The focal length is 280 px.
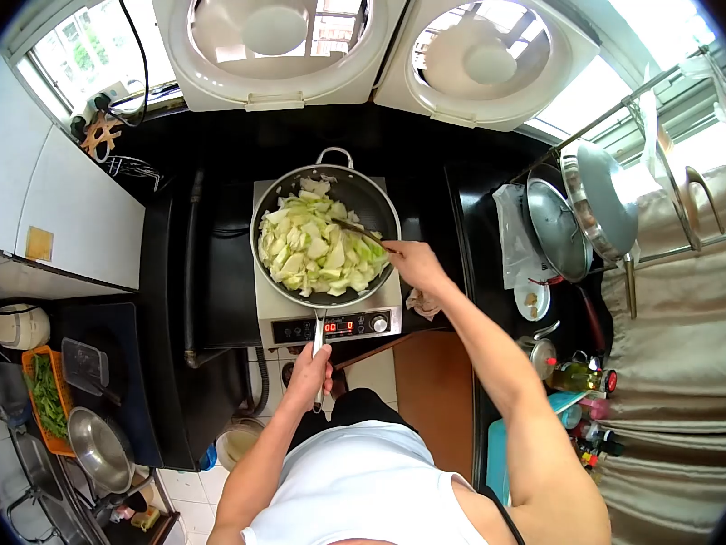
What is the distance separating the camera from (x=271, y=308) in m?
0.616

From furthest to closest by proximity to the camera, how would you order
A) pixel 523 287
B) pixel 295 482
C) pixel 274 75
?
pixel 523 287 → pixel 274 75 → pixel 295 482

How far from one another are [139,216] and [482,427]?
1066mm

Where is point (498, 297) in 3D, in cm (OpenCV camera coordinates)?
(47.5, 8.5, 89.5)

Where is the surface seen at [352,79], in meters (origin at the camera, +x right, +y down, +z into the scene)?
(-0.017, -0.318, 0.382)

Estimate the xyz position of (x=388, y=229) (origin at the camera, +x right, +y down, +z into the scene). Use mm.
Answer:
(63, -103, 669)

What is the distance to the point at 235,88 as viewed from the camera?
0.368 m

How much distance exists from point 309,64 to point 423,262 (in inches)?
16.39

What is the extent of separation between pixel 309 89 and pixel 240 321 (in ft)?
3.028

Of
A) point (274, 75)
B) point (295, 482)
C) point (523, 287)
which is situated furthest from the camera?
point (523, 287)

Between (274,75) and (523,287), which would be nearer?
(274,75)

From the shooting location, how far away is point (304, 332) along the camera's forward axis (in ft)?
2.103

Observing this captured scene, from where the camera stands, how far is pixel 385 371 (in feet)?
4.611

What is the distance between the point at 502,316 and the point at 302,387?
771 millimetres

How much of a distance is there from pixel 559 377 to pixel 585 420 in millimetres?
196

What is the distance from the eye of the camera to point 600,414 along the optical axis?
21.41 inches

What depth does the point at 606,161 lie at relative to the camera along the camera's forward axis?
42.1cm

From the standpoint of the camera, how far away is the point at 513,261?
2.346 feet

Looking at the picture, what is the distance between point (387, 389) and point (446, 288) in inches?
43.70

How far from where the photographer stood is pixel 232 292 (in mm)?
1028

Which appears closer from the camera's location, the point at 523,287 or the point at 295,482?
the point at 295,482

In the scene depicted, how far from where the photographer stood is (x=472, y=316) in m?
0.409
